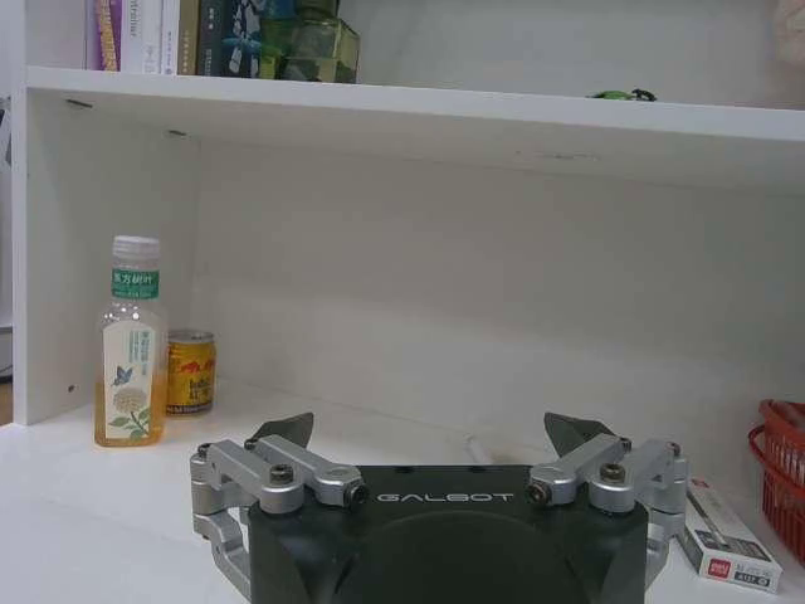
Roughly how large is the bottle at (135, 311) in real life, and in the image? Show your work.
True size ~ 20.2 cm
Opposite edges: (128, 446), (140, 237)
Size in the image = sqrt((140 - 128)**2 + (446 - 237)**2) = 209 px
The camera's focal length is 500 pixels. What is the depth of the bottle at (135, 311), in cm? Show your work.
Distance from the camera = focal length * true size / size in the image = 500 * 20.2 / 209 = 48.3 cm
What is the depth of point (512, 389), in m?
0.600
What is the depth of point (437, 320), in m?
0.614
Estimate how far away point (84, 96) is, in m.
0.448
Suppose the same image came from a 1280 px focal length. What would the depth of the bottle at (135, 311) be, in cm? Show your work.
Distance from the camera = focal length * true size / size in the image = 1280 * 20.2 / 209 = 123.7 cm
